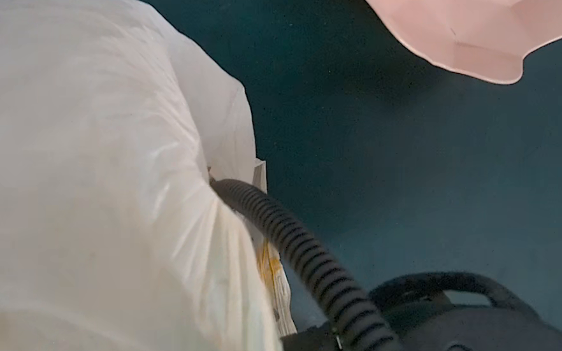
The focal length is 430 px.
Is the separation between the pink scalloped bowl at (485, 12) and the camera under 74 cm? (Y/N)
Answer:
Y
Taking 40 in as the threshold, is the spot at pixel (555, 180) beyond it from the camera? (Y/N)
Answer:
N
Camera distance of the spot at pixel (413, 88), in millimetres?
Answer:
364 mm, roughly.
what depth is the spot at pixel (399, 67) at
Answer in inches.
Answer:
Somewhere near 14.1 in.
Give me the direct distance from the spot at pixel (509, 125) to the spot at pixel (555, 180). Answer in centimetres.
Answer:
Roughly 7.5 cm in a straight line.
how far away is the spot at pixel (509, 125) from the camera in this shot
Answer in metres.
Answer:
Depth: 0.398 m.
